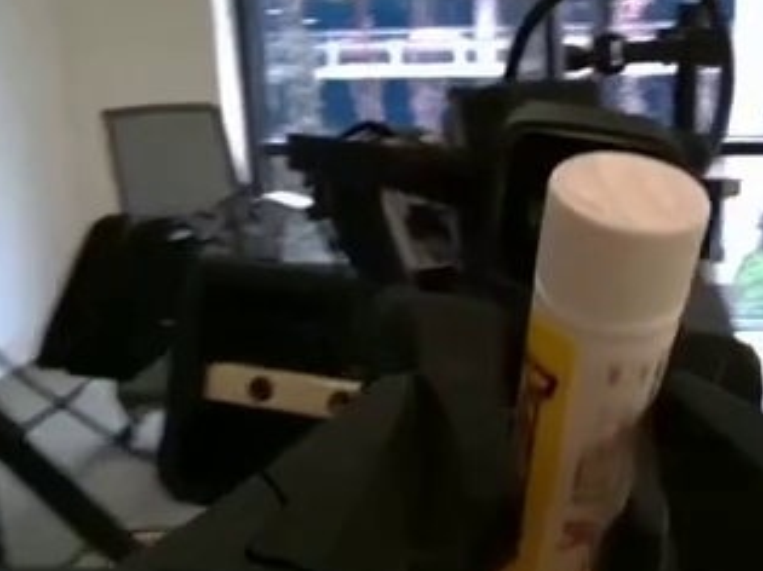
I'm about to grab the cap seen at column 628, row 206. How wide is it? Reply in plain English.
A grasp on the cap seen at column 628, row 206 requires a jaw opening of about 1.8 cm.
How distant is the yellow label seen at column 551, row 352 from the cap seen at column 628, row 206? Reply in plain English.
Taking depth into account, the cap seen at column 628, row 206 and the yellow label seen at column 551, row 352 are 2.0 cm apart.
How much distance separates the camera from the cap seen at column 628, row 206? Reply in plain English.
The distance between the camera and the cap seen at column 628, row 206 comes out to 8.7 cm.
